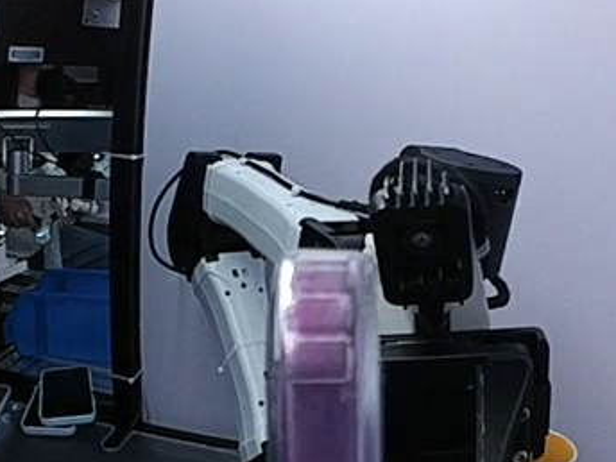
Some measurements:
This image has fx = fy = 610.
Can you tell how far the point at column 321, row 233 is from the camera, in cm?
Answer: 39.0
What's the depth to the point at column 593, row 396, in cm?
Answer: 67.6
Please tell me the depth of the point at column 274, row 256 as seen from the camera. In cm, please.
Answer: 45.6
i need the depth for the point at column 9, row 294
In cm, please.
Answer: 116.2
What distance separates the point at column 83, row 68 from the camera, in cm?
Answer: 80.0
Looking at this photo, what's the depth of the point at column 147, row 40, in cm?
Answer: 67.5
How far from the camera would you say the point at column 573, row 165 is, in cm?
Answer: 63.2
